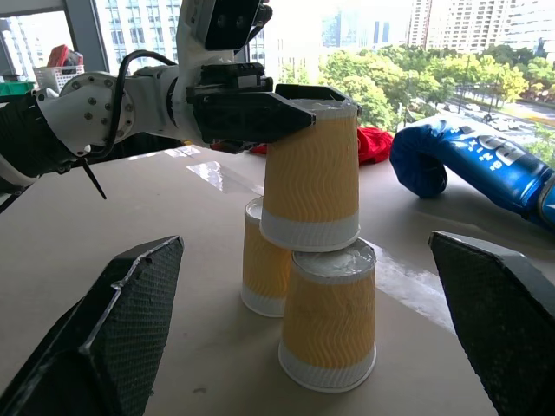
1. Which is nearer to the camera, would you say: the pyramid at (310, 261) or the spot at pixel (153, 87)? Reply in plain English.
Looking at the pyramid at (310, 261) and the spot at pixel (153, 87), the camera sits closer to the pyramid at (310, 261).
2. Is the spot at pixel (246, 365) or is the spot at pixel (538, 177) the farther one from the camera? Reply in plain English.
Of the pair the spot at pixel (246, 365) and the spot at pixel (538, 177), the one farther out is the spot at pixel (538, 177).
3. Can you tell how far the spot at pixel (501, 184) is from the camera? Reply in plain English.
The distance from the camera to the spot at pixel (501, 184) is 39 cm.
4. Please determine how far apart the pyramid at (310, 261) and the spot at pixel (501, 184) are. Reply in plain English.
The Euclidean distance from the pyramid at (310, 261) to the spot at pixel (501, 184) measures 30 cm.
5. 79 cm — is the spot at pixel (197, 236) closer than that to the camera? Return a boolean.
True
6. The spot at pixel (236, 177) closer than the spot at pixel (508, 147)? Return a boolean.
False
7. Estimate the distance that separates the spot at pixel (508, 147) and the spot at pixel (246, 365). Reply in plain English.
The actual distance between the spot at pixel (508, 147) and the spot at pixel (246, 365) is close to 37 cm.
